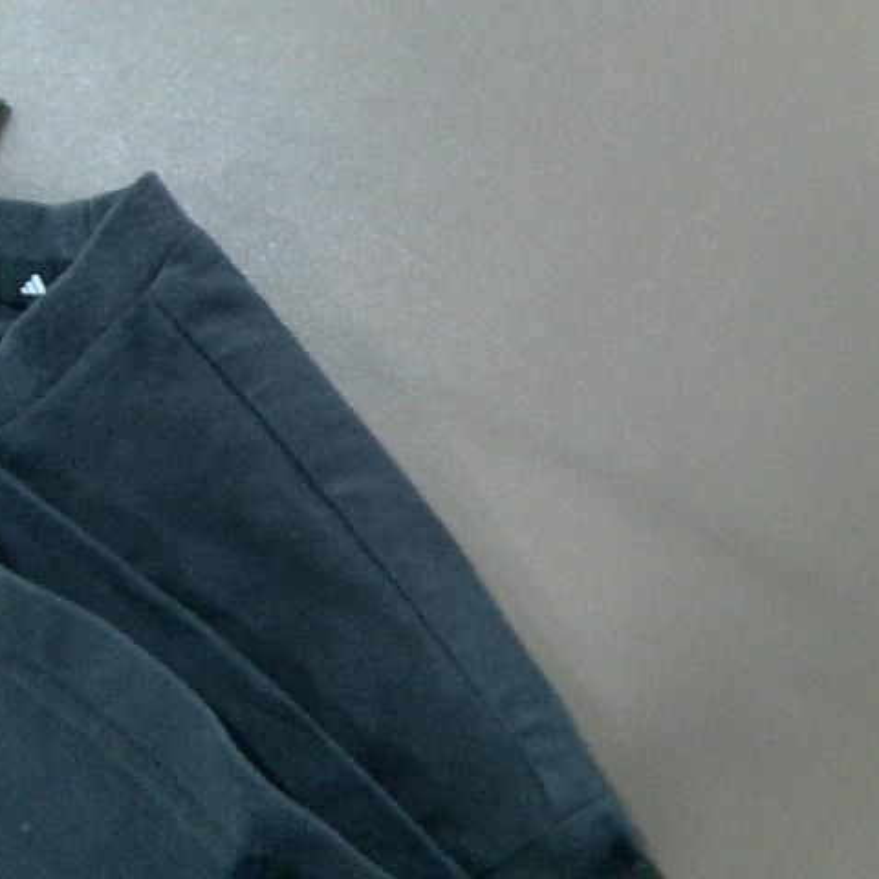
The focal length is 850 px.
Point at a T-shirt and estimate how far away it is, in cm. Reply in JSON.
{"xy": [81, 347], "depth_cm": 17.1}
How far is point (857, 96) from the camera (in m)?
0.169
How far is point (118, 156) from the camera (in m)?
0.193
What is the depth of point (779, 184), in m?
0.168
